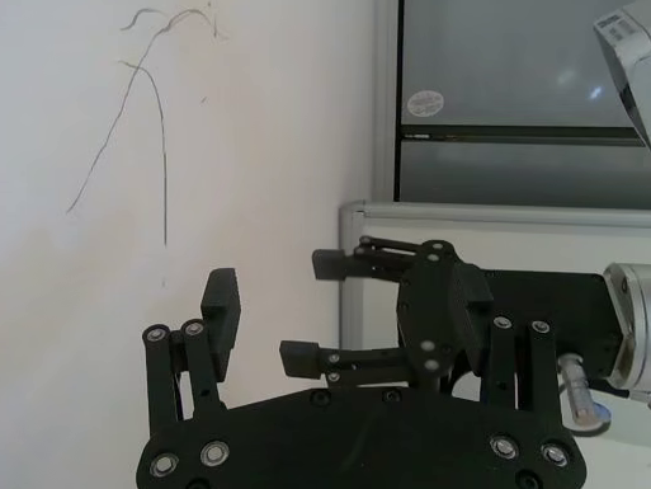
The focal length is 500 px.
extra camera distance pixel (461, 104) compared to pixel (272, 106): 53 cm
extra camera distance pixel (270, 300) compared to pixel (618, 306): 31 cm
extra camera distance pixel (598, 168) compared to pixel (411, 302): 77 cm
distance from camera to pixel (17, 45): 20 cm
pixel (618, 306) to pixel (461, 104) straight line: 88 cm
